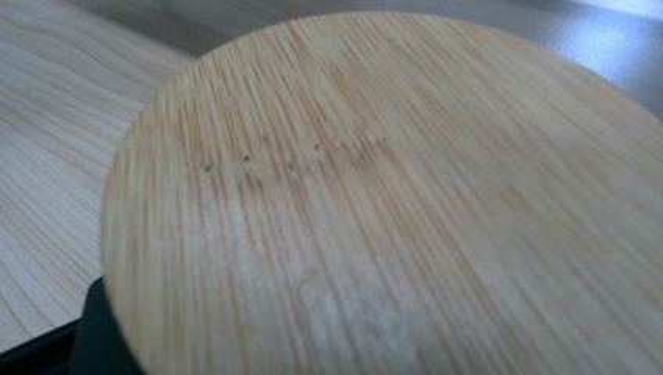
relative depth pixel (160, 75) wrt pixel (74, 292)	7.8 cm
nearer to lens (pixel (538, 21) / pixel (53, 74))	pixel (53, 74)
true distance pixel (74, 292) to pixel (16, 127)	11.1 cm
